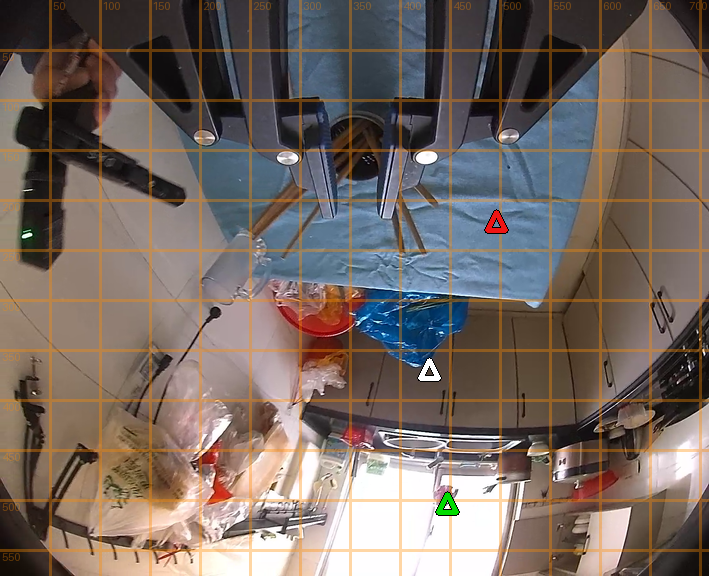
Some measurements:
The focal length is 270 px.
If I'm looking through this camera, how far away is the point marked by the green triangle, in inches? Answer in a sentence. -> The scene depth at the point marked by the green triangle is 41.2 inches.
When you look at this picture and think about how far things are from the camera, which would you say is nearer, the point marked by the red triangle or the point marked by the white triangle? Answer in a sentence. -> Of the point marked by the red triangle and the point marked by the white triangle, the lower depth value goes to the point marked by the red triangle.
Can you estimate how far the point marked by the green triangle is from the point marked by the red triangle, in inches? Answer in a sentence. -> A string stretched from the point marked by the red triangle to the point marked by the green triangle would measure 58.6 inches.
